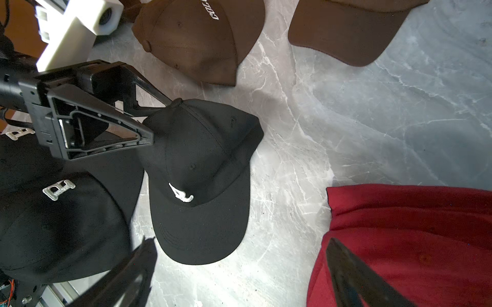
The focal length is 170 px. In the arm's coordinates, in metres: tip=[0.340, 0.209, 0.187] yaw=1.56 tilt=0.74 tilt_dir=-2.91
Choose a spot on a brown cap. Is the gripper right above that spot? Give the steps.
Brown cap: at (200, 35)
Going straight down, the gripper lands at: (266, 216)
Offset right in the image ≈ -0.087 m
Offset up in the image ≈ 0.251 m
Image right, in the arm's axes = (cos(yaw), sin(yaw)) = (cos(1.56), sin(1.56)) = (0.011, 1.000)
Image up, in the arm's axes = (-sin(yaw), cos(yaw)) = (-1.000, 0.011)
Move = offset right · image right + offset up · image up = -0.087 · (0.011, 1.000) + 0.251 · (-1.000, 0.011) = (-0.252, -0.084) m
New position = tip + move = (0.340, 0.209) + (-0.252, -0.084) = (0.088, 0.125) m
Distance to move = √((-0.252)² + (-0.084)²) = 0.266 m
Lined up (within 0.02 m)? 0.266 ≥ 0.02, so no
